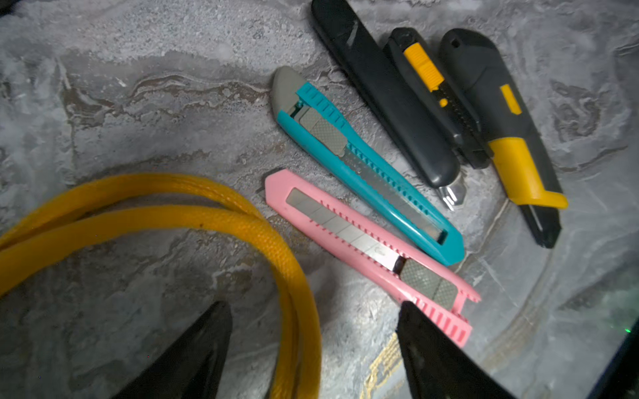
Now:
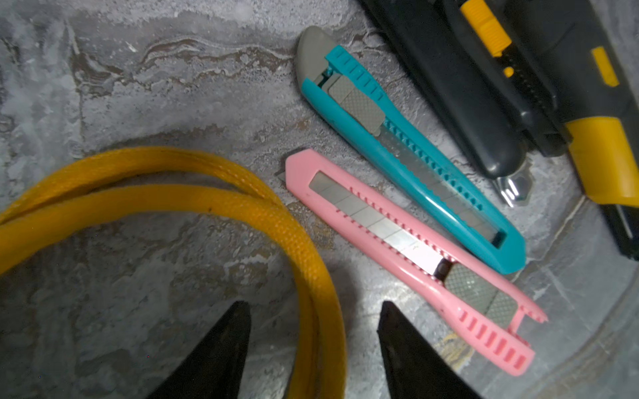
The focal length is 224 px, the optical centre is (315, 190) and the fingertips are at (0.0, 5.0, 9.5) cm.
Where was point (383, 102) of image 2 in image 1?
[345, 128]
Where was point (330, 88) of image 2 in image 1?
[301, 119]
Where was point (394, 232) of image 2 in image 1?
[359, 237]
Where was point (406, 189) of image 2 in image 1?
[367, 199]
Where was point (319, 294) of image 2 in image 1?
[296, 292]
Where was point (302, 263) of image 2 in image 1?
[281, 266]
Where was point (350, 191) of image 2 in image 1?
[321, 203]
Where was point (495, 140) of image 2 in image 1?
[436, 157]
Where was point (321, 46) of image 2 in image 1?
[292, 82]
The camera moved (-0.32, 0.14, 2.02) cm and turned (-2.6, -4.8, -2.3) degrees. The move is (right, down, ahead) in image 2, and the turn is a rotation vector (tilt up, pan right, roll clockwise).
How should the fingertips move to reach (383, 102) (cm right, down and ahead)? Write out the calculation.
Same point in image 1: (345, 128)
Lens distortion: small
With the camera's turn undone = (345, 128) rotated by (2.6, 4.8, 2.3) degrees = (368, 118)
Disparity in y = 118 - 102 = 16 px
Pixels from centre = 118 - 190 = -72 px
Depth = (focal length * move down - pixels from centre * move ahead) / disparity = (224 * 0.14 - (-72) * 2.02) / 16 = (31.36 - (-145.44)) / 16 = 176.8 / 16 = 11.1 cm
Right of the camera: about 3.4 cm
Down from the camera: about -4.0 cm
Offset = (right, down, depth) - fingertips = (3.4, -4.0, 11.1) - (0.0, 5.0, 9.5) = (3.4, -9.0, 1.6) cm
Between the fingers? no
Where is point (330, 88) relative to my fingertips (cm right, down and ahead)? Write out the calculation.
Same point in image 1: (301, 119)
Lens distortion: small, but non-square pixels can throw off triangulation
Depth: about 11.1 cm
Right of the camera: about 0.8 cm
Down from the camera: about -4.7 cm
Offset = (right, down, depth) - fingertips = (0.8, -4.7, 11.1) - (0.0, 5.0, 9.5) = (0.8, -9.7, 1.6) cm
Between the fingers? no
